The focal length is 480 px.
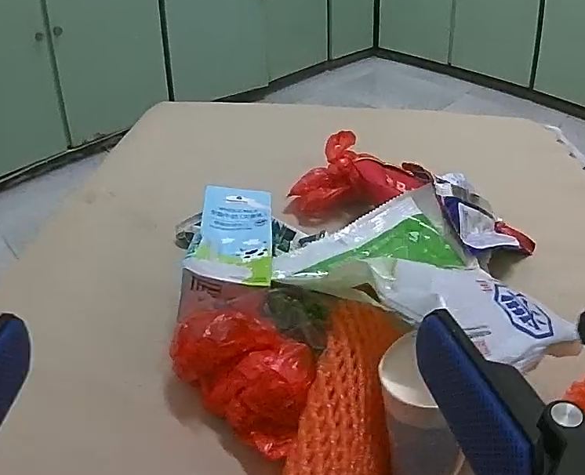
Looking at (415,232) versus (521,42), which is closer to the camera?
(415,232)

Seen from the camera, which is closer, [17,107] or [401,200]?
[401,200]

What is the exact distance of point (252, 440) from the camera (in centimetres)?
23.5

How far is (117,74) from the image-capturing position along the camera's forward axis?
1495 millimetres

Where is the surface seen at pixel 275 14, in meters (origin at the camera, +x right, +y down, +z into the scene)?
(-0.053, -0.941, 1.883)

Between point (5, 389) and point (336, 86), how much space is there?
7.173ft

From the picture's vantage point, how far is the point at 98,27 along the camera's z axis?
1360 millimetres

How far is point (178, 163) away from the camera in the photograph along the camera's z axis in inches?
19.35

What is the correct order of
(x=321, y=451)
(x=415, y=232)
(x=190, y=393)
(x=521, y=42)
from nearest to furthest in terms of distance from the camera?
1. (x=321, y=451)
2. (x=190, y=393)
3. (x=415, y=232)
4. (x=521, y=42)

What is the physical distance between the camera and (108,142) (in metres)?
1.590

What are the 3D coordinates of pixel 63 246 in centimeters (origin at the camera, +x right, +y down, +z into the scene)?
(-19.2, 1.1, 37.4)

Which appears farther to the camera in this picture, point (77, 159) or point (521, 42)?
point (521, 42)

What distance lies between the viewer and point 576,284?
34.2 cm

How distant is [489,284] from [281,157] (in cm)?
32.6

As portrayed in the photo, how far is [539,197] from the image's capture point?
0.441 metres

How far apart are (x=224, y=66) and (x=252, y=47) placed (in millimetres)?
159

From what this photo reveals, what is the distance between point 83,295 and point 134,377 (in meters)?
0.090

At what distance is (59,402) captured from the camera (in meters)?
0.253

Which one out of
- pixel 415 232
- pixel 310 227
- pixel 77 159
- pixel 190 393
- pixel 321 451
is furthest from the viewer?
pixel 77 159

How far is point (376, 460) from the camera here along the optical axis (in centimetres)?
20.2

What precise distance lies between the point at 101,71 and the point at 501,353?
5.172 feet

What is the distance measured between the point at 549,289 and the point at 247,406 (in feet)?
0.821

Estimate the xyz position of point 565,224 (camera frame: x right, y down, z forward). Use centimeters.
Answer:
(26.0, -0.4, 40.4)
